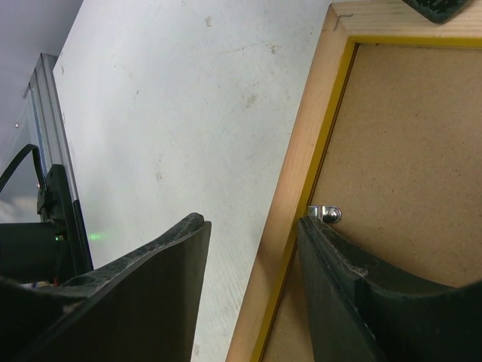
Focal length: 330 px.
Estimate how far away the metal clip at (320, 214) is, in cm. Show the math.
True size ≈ 1.6 cm
Endpoints: (307, 214), (341, 214)
Apparent size = 341 - 307 = 34 px
Depth = focal length × true size / apparent size = 330 × 1.6 / 34 = 15.5 cm
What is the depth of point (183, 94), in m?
0.243
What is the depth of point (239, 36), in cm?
20.9
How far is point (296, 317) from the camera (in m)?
0.158
